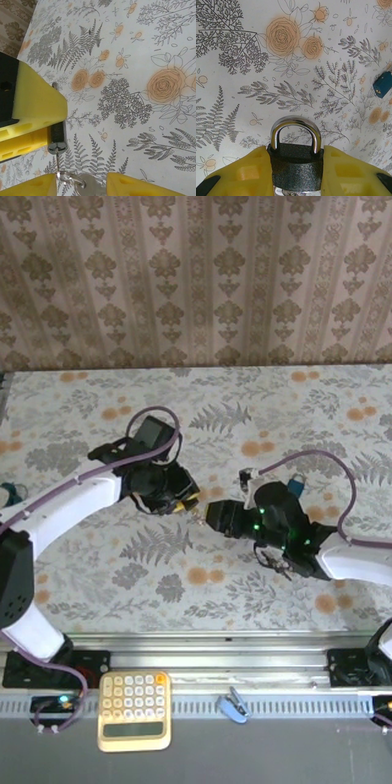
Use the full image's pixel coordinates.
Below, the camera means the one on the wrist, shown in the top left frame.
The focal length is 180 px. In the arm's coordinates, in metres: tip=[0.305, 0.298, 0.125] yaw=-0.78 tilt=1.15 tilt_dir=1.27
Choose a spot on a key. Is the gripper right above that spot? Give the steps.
Key: at (87, 187)
Spot straight below the gripper: (170, 193)
Offset right in the picture ≈ -0.095 m
Offset up in the picture ≈ 0.013 m
Picture right, in the arm's axes = (cos(yaw), sin(yaw)) = (cos(-0.78), sin(-0.78)) = (0.711, -0.703)
Picture up, in the arm's axes = (-sin(yaw), cos(yaw)) = (0.703, 0.711)
Move = offset right × picture right + offset up × picture up = -0.095 × (0.711, -0.703) + 0.013 × (0.703, 0.711) = (-0.058, 0.076) m
Goal = tip + move = (0.305, 0.298) + (-0.058, 0.076) = (0.247, 0.374) m
Distance to move = √((-0.058)² + 0.076²) = 0.096 m
Lined up (within 0.02 m)? 0.096 ≥ 0.02, so no
